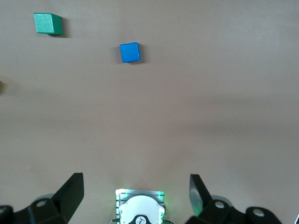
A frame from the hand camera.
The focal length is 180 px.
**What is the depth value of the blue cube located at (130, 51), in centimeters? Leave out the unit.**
51.2

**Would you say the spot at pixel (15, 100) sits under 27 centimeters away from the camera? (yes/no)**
No

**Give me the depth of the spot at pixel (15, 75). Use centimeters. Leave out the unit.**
58.2

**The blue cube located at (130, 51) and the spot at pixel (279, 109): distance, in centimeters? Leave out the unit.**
52.7

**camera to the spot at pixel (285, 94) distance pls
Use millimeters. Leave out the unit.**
587

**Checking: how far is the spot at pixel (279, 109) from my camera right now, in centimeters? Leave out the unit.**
60.4

